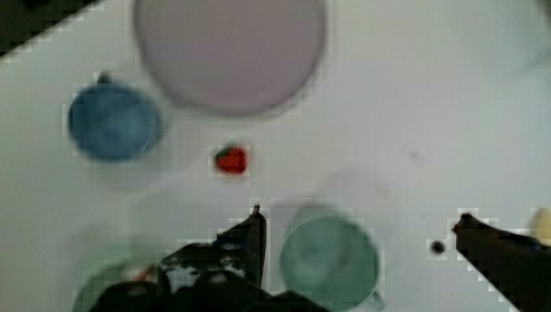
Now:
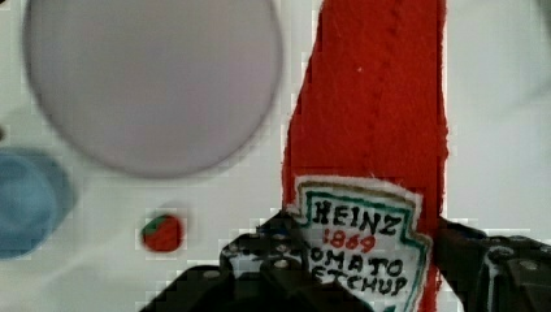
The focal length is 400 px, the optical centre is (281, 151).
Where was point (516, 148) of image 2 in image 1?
[417, 207]
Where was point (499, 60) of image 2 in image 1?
[412, 136]
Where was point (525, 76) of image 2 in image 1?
[430, 150]
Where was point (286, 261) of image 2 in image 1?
on the gripper
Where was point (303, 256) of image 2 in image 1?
on the gripper
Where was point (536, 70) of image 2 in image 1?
[438, 146]
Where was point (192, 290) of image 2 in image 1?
on the gripper
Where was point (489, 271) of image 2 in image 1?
on the gripper
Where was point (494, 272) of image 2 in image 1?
on the gripper
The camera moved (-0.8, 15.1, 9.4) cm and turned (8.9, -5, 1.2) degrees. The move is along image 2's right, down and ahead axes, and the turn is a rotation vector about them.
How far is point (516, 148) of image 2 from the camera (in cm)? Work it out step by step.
In image 1: (417, 207)
Lens distortion: small
Without the rotation = (417, 207) rotated by (-8.9, 5, -1.2) degrees = (465, 272)
Disparity in y = 272 - 148 = 124 px
Pixels from centre = 272 - 151 = 121 px
Depth = (focal length * move down - pixels from centre * move ahead) / disparity = (400 * 15.1 - 121 * 9.4) / 124 = (6040 - 1137.4) / 124 = 4902.6 / 124 = 39.5 cm
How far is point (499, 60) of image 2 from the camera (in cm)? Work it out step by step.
In image 1: (412, 136)
Lens distortion: small
Without the rotation = (412, 136) rotated by (-8.9, 5, -1.2) degrees = (453, 196)
Disparity in y = 196 - 60 = 136 px
Pixels from centre = 196 - 151 = 45 px
Depth = (focal length * move down - pixels from centre * move ahead) / disparity = (400 * 15.1 - 45 * 9.4) / 136 = (6040 - 423) / 136 = 5617 / 136 = 41.3 cm
